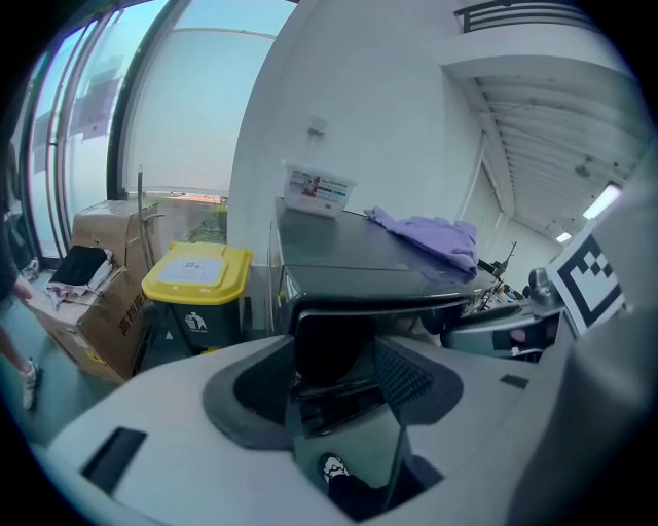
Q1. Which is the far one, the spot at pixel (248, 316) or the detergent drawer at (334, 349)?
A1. The spot at pixel (248, 316), I'd say.

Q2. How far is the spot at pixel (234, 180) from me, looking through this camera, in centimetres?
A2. I'd estimate 61.9 centimetres.

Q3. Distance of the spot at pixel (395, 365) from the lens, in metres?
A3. About 0.068 metres from the camera.

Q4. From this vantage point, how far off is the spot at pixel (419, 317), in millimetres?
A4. I'd say 131 millimetres.

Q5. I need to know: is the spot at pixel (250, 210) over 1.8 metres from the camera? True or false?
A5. False.

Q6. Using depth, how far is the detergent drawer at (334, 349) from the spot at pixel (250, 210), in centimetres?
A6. About 81.6 centimetres.

